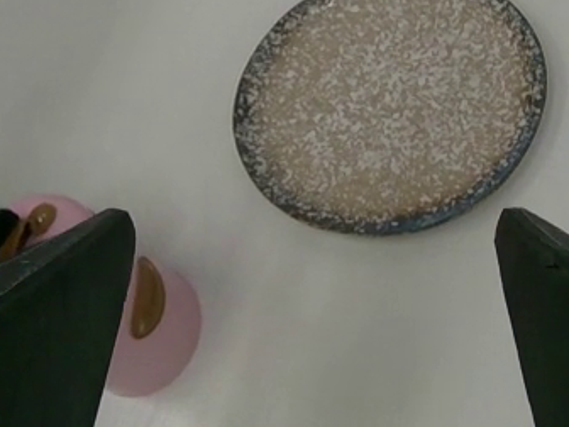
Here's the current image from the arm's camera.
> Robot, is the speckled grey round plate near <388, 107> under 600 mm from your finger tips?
yes
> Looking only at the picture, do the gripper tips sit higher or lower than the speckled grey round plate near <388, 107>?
lower
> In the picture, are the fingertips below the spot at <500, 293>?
no
